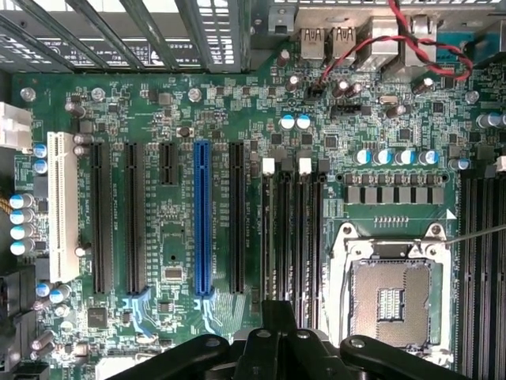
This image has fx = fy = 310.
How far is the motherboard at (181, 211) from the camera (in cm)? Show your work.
True span ~ 26.8 cm
Edges: (26, 217), (459, 202)
Span in pixels = sqrt((459 - 26)**2 + (217 - 202)**2) = 433 px
Distance = focal length * true span / span in pixels = 310 * 26.8 / 433 = 19.2 cm
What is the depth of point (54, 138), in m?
0.17
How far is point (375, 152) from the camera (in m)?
0.19
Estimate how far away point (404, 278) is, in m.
0.19
